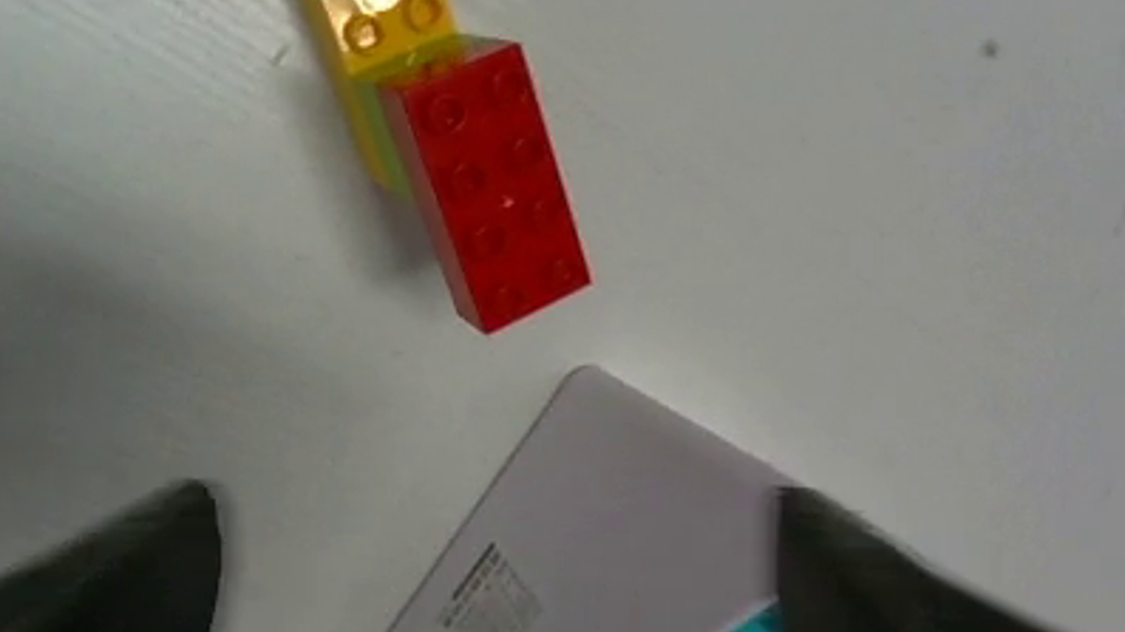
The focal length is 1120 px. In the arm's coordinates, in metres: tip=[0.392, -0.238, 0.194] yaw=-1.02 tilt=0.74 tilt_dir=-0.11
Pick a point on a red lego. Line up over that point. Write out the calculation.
Red lego: at (463, 117)
Going straight down, the gripper lands at: (192, 264)
Gap right in the picture ~ 0.049 m
Gap up in the picture ~ 0.040 m
Picture right, in the arm's axes = (cos(yaw), sin(yaw)) = (cos(-1.02), sin(-1.02)) = (0.523, -0.852)
Picture up, in the arm's axes = (-sin(yaw), cos(yaw)) = (0.852, 0.523)
Move = gap right * picture right + gap up * picture up = 0.049 * (0.523, -0.852) + 0.040 * (0.852, 0.523) = (0.060, -0.021) m
New position = tip + move = (0.392, -0.238) + (0.060, -0.021) = (0.452, -0.259) m
Distance to move = sqrt(0.060**2 + (-0.021)**2) = 0.064 m
Lined up before moving (within 0.02 m)? 0.064 >= 0.02, so no
